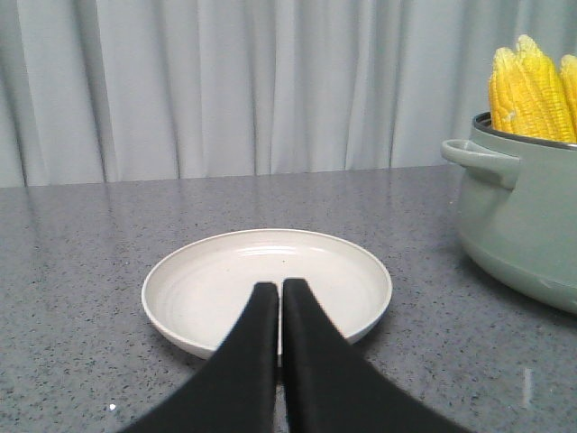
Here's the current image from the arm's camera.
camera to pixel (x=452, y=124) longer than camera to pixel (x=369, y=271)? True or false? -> true
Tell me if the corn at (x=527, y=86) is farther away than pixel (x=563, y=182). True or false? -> true
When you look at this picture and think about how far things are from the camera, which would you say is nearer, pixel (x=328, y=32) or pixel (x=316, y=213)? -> pixel (x=316, y=213)
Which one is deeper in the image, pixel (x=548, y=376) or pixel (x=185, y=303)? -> pixel (x=185, y=303)
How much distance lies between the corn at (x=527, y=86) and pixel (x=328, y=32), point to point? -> 39.1 centimeters
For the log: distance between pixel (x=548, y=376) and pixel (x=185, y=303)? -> 26.4 centimeters
